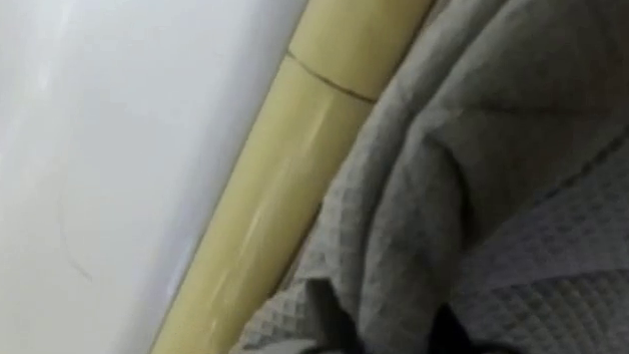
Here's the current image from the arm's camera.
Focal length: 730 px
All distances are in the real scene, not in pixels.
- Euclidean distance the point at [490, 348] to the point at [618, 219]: 0.045 meters
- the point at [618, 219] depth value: 0.157 meters
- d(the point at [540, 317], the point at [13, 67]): 0.246 meters
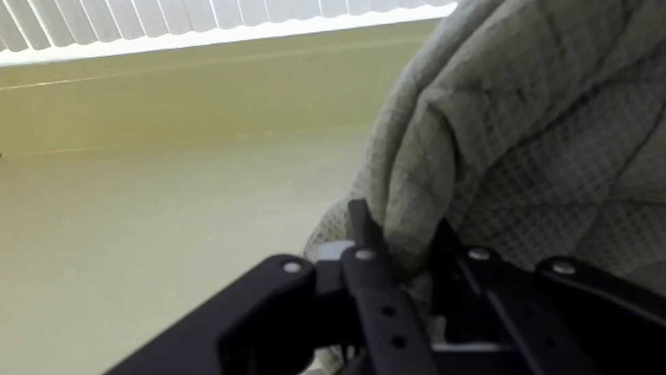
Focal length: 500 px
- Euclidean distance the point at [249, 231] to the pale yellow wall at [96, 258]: 0.116 meters
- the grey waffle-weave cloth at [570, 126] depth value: 0.145 meters
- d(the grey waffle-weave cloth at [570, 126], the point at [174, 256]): 0.288 meters
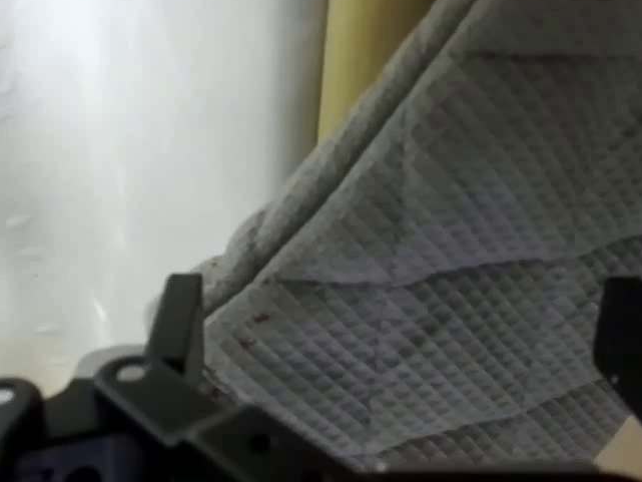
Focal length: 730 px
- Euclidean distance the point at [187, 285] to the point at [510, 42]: 0.080 meters
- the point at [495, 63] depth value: 0.149 meters
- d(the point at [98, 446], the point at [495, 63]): 0.103 meters
